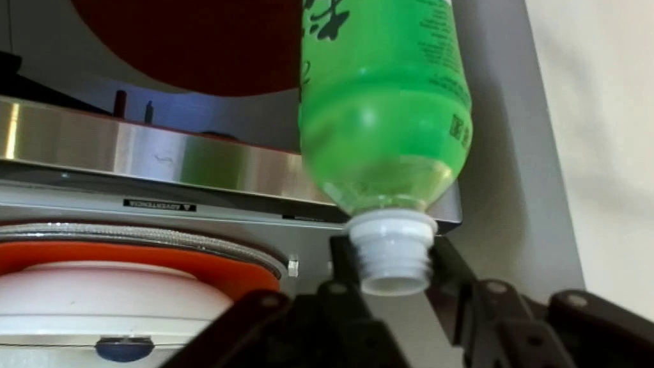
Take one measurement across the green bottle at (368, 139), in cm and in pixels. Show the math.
Real size ≈ 6.1 cm
Edges: (300, 139), (471, 139)
Size in pixels = 471 - 300 = 171 px
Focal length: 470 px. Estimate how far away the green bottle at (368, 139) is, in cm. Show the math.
Distance from the camera = focal length * real size / size in pixels = 470 * 6.1 / 171 = 16.8 cm
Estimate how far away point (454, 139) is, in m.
0.16
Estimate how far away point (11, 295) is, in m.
0.38
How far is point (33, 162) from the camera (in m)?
0.28
